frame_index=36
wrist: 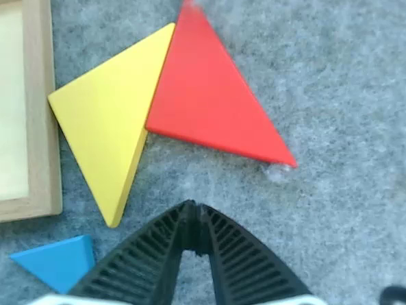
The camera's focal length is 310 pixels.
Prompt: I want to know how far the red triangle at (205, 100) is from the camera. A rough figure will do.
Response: around 0.14 metres

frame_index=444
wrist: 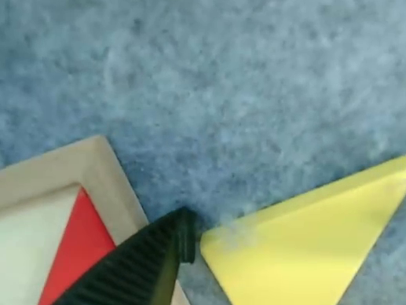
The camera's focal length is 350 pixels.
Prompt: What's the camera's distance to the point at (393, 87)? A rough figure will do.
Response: around 0.10 metres

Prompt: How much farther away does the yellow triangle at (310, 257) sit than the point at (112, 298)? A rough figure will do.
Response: around 0.03 metres

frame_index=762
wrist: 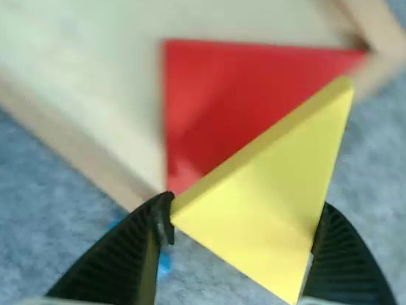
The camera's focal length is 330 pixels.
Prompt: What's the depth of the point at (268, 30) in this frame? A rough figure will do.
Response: around 0.11 metres

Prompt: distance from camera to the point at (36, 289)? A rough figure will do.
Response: around 0.18 metres

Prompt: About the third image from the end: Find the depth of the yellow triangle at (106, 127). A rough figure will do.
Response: around 0.14 metres

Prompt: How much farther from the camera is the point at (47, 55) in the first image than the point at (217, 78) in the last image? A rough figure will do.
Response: 0.04 metres

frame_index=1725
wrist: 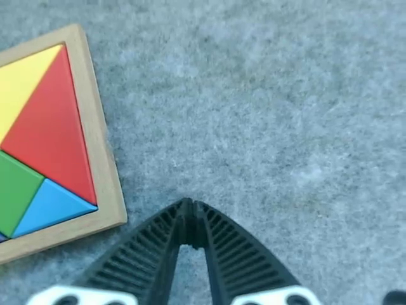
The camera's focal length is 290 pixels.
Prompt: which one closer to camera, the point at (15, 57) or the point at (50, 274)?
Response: the point at (50, 274)

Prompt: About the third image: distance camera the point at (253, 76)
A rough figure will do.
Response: around 0.11 metres

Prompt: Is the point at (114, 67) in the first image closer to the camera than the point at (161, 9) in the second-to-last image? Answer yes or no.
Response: no

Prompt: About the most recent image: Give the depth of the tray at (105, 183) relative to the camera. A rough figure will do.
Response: around 0.15 metres

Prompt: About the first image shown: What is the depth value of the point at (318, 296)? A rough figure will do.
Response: around 0.13 metres

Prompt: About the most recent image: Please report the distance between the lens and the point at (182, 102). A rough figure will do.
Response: around 0.16 metres

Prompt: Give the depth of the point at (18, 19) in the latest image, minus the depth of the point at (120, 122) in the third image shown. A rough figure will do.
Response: 0.06 metres

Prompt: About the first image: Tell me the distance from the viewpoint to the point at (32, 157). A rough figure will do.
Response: around 0.14 metres

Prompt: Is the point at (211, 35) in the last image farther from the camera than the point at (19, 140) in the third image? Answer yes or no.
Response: yes

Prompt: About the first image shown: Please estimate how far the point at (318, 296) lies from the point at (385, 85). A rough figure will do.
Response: around 0.10 metres

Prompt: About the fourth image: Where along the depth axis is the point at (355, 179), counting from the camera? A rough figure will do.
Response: around 0.14 metres

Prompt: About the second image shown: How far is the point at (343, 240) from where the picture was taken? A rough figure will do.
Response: around 0.11 metres

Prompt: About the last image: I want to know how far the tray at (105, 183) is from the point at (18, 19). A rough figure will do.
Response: around 0.14 metres

